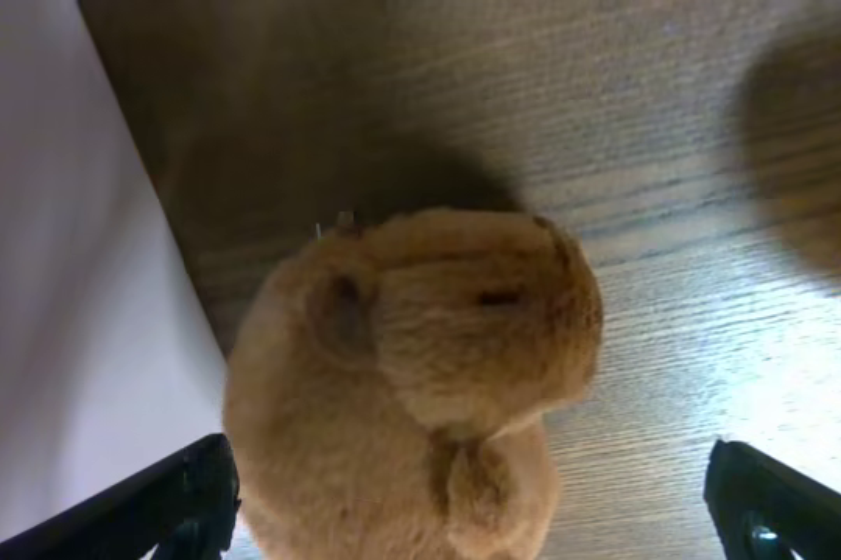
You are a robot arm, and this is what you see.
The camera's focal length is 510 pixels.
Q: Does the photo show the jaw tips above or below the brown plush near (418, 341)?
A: below
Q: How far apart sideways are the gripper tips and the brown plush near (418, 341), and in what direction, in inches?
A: 0.5 in to the left
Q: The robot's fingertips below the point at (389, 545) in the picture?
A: no
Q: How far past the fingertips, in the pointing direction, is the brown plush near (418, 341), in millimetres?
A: 12 mm
